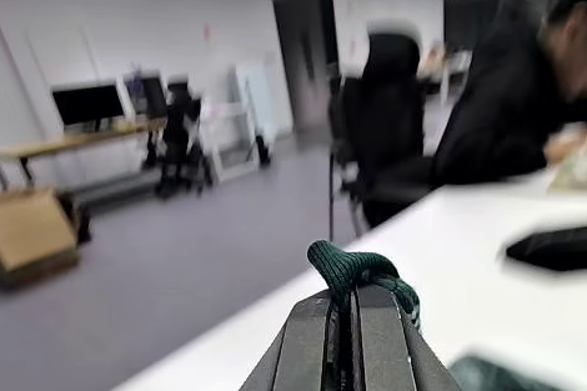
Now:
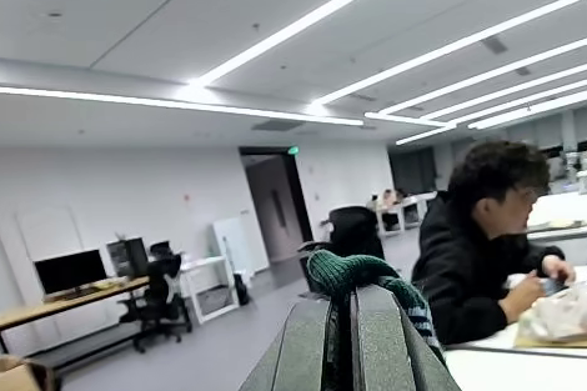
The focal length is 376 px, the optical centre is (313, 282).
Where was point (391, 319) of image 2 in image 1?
on the gripper
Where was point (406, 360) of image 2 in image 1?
on the gripper
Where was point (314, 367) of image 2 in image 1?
on the gripper
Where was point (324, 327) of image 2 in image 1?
on the gripper
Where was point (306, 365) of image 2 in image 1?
on the gripper
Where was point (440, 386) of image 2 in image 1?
on the gripper
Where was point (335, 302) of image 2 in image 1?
on the gripper
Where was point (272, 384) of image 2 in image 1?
on the gripper
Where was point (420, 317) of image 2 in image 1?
on the gripper
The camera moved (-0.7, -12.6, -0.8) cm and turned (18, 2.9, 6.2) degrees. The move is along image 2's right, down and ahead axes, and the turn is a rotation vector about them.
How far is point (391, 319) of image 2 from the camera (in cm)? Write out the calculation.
Same point in image 1: it moves with the camera, so can't triangulate
Depth ≈ 7.7 cm
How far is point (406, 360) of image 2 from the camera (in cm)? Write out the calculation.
Same point in image 1: it moves with the camera, so can't triangulate
Depth ≈ 6.7 cm
